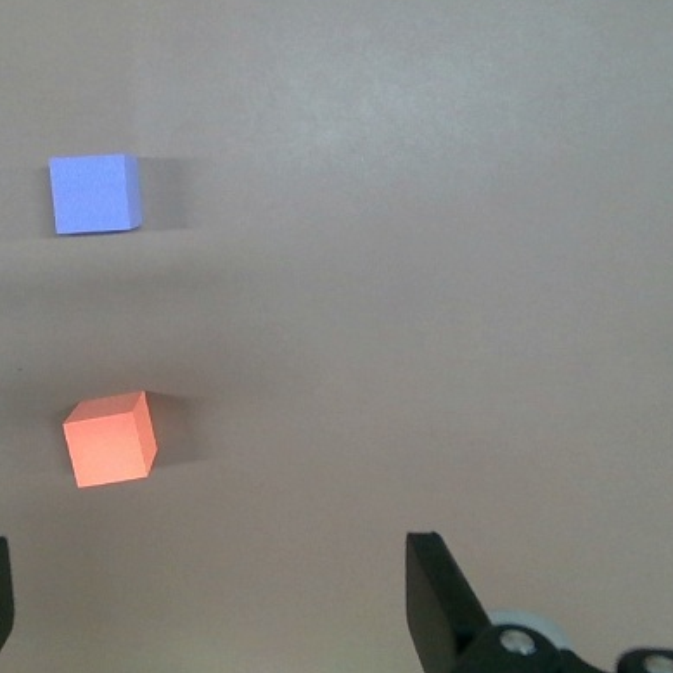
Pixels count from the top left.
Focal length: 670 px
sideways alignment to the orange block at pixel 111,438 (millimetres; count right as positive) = -106
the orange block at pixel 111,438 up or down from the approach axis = down
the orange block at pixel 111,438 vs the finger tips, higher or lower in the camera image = higher
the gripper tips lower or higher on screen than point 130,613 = higher
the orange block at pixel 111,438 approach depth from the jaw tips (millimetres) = 398
